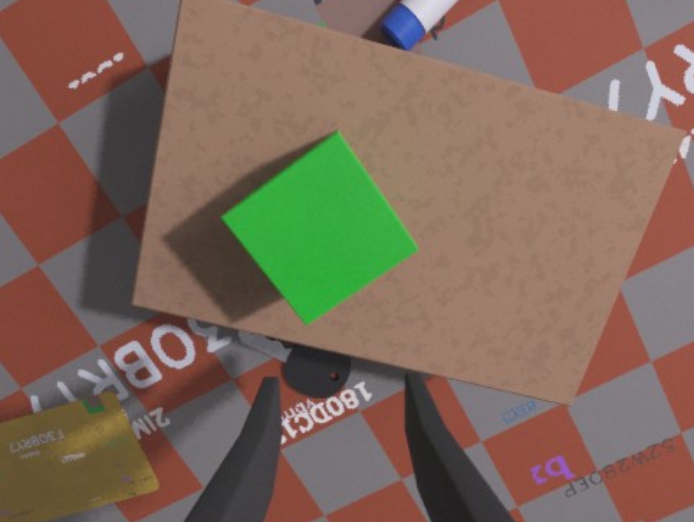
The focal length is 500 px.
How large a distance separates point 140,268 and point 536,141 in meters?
0.117

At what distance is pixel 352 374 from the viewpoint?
221 millimetres

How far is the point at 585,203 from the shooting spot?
0.142 m

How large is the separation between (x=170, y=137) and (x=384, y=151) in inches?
2.29

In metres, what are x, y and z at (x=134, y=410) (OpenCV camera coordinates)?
(-0.095, 0.067, 0.224)

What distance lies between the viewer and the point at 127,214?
0.200 m

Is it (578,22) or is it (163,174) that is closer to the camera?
(163,174)

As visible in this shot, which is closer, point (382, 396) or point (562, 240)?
point (562, 240)

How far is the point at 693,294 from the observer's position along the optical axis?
214 millimetres

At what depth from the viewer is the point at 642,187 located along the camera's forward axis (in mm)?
141

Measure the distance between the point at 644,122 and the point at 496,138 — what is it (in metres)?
0.040

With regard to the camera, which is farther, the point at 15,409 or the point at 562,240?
the point at 15,409

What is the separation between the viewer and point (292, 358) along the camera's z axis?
21.5 centimetres

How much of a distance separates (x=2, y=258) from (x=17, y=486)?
11.0 cm

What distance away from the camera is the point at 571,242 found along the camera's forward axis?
0.145 metres

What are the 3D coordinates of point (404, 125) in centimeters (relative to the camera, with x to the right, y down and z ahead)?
(1.6, -3.7, 13.5)

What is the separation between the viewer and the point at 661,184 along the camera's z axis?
14.1cm
